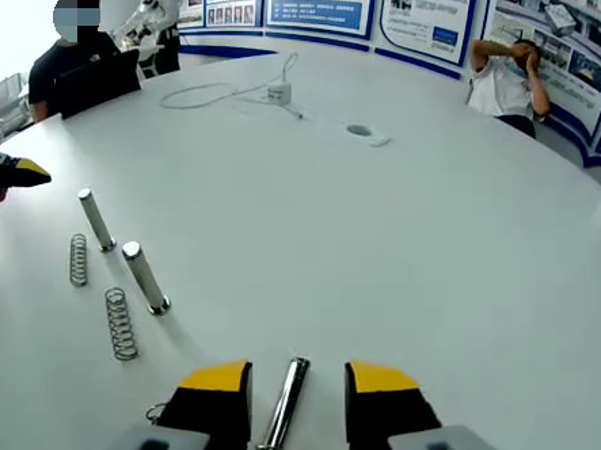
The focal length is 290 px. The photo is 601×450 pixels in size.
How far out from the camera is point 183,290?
185 millimetres

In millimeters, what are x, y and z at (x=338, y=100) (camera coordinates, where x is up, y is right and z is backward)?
(252, 77, -537)

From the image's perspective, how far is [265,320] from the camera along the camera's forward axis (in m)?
0.174

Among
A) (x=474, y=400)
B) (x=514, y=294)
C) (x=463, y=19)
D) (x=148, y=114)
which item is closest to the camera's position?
(x=474, y=400)

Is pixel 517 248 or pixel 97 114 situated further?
pixel 97 114

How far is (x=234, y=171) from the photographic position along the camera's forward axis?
304 mm

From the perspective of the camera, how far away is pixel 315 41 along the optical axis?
2.169m

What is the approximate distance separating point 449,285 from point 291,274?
128mm

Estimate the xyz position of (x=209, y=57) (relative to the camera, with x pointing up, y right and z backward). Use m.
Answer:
(2.268, -1.224, -3.240)

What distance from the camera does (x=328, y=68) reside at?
2.773 ft

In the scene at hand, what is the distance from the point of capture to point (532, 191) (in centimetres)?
35.2

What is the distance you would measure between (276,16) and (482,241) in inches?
114.98

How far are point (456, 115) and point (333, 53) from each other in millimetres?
1962

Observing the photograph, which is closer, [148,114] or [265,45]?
[148,114]

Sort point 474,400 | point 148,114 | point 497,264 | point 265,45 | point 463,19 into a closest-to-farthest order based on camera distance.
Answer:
point 474,400 < point 497,264 < point 148,114 < point 463,19 < point 265,45

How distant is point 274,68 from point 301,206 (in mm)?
683

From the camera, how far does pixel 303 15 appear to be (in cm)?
207.5

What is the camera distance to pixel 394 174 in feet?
1.077

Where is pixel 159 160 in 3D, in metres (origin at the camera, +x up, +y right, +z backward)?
(0.080, -0.175, -0.318)

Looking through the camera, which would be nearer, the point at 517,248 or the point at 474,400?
the point at 474,400

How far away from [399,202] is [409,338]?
0.505 ft

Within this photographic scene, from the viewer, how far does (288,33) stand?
2.296 metres

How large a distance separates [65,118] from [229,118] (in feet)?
1.525
